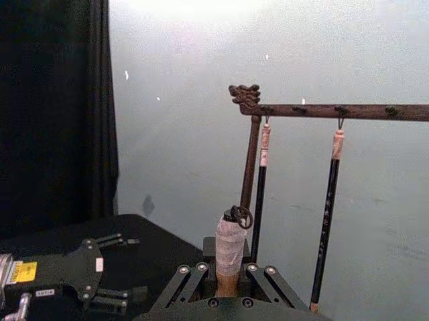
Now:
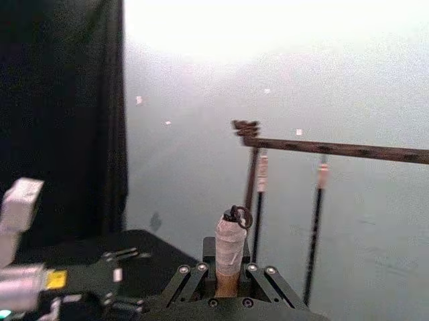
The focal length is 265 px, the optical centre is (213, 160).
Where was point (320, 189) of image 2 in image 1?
[335, 160]
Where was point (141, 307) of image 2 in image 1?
[126, 301]
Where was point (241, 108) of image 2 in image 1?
[239, 77]
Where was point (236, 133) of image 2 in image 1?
[233, 100]
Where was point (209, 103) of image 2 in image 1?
[203, 74]
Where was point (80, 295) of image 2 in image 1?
[53, 290]
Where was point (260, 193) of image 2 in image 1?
[263, 168]
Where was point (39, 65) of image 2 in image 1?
[12, 34]
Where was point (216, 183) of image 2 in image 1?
[212, 162]
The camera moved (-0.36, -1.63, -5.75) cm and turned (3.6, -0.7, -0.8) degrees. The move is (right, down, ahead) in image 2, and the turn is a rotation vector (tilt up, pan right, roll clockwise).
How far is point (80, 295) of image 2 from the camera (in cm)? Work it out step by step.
In image 1: (53, 290)
Lens distortion: small
Without the rotation = (53, 290) rotated by (-3.6, 0.7, 0.8) degrees = (50, 308)
Parallax in x = 50 - 80 = -30 px
Pixels from centre = 50 - 213 = -163 px
Depth = (focal length * move right - pixels from centre * move ahead) / parallax = (265 * (-0.36) - (-163) * (-5.75)) / (-30) = (-95.4 - 937.25) / (-30) = -1032.65 / (-30) = 34.4 cm
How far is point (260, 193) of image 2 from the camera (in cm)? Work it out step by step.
In image 1: (263, 168)
Lens distortion: small
Without the rotation = (263, 168) rotated by (-3.6, 0.7, 0.8) degrees = (266, 185)
Parallax in y = 185 - 193 = -8 px, too small to triangulate
Depth by eye ≈ 36.6 cm
